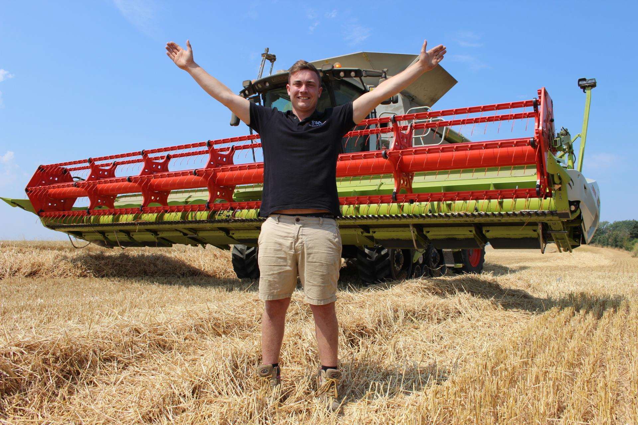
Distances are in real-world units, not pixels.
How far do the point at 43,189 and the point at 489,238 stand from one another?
5.81m

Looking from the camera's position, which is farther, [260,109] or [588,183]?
[588,183]

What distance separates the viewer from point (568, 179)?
152 inches

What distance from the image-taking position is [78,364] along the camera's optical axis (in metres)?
2.35

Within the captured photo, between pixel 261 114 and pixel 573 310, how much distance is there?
10.8ft

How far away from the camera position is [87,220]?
20.5 feet

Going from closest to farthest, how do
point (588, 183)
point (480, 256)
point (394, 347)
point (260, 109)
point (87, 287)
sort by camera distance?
point (260, 109), point (394, 347), point (588, 183), point (87, 287), point (480, 256)

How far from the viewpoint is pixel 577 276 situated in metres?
7.99

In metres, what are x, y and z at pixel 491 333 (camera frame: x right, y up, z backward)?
(1.19, -0.84, -3.25)

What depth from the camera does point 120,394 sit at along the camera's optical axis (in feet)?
6.89

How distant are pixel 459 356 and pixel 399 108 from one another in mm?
4974

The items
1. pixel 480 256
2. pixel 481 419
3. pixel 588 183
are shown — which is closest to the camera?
pixel 481 419

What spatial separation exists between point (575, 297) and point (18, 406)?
15.3ft

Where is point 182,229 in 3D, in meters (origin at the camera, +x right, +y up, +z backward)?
(-1.67, -0.21, -5.79)

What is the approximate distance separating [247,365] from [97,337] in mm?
910

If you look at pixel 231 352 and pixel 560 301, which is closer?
pixel 231 352

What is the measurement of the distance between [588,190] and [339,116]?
10.2ft

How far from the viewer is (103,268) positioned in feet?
22.1

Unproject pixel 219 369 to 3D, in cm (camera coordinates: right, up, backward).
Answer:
(-45, -72, -215)

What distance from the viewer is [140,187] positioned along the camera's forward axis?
5680 mm

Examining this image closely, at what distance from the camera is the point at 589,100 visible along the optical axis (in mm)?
5629

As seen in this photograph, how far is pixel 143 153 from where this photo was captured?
575cm
